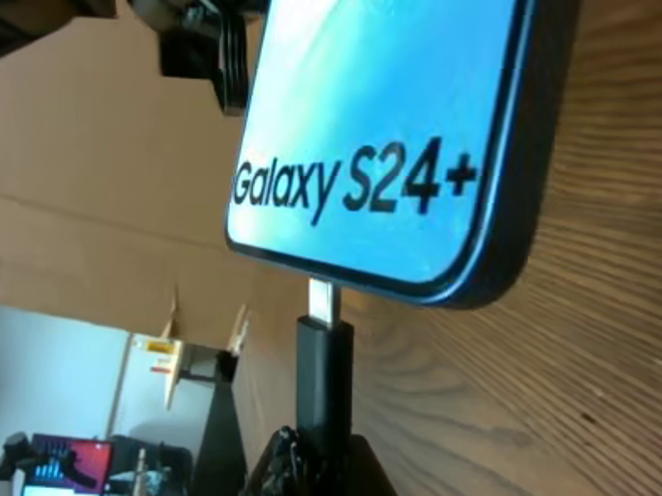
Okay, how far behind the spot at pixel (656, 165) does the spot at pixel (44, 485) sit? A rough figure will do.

186 cm

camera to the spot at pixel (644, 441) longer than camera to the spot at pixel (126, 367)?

no

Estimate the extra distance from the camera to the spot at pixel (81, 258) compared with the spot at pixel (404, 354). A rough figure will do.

45 cm

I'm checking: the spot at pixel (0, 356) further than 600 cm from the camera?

no

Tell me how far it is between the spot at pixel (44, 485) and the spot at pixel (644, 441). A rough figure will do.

238 cm

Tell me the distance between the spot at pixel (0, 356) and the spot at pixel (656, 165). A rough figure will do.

383 cm

